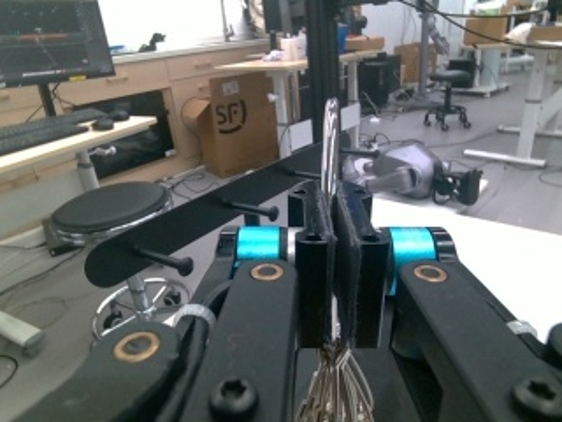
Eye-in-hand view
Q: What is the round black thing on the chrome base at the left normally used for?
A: Sitting on
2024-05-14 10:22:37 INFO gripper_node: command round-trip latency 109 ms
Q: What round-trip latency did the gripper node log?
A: The gripper node logged a round-trip latency of 109 ms.
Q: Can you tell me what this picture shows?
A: A black robotic gripper holds a shiny metal utensil, possibly a whisk, by a black bar with pegs in a cluttered workspace with desks, a stool and a cardboard box.
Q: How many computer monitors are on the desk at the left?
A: There is one monitor on the desk at the left.
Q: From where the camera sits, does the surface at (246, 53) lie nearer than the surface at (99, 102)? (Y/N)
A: N.
